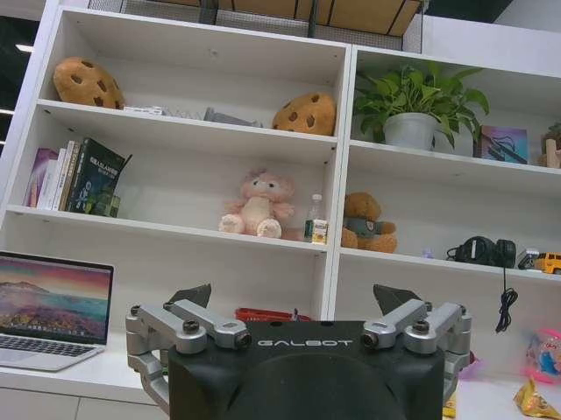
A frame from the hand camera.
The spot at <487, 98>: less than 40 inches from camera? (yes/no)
No
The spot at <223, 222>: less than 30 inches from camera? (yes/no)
No
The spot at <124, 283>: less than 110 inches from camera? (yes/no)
Yes
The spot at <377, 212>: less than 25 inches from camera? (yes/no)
No
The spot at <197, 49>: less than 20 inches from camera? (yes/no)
No
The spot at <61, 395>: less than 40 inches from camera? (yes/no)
Yes
